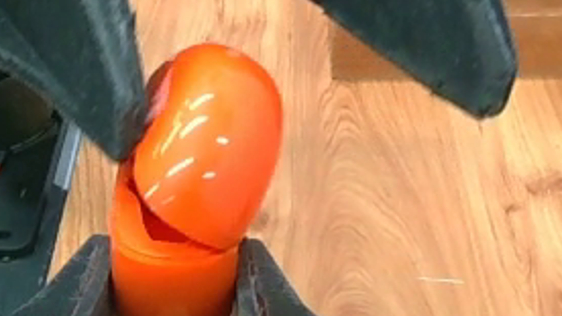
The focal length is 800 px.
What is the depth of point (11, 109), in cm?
46.6
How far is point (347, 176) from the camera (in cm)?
47.0
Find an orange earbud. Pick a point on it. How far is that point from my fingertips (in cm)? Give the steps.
Where the fingertips would meet: at (177, 258), depth ≈ 14.9 cm
Orange earbud: at (192, 184), depth ≈ 11.5 cm
Ahead = object depth − fingertip depth = 11.5 − 14.9 = -3.4 cm
Right of the fingertips ≈ 0.4 cm
Down from the fingertips ≈ -1.5 cm
Total distance = √(ahead² + right² + down²) = √((-3.4)² + 0.4² + (-1.5)²) = 3.7 cm
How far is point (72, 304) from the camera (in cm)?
10.8
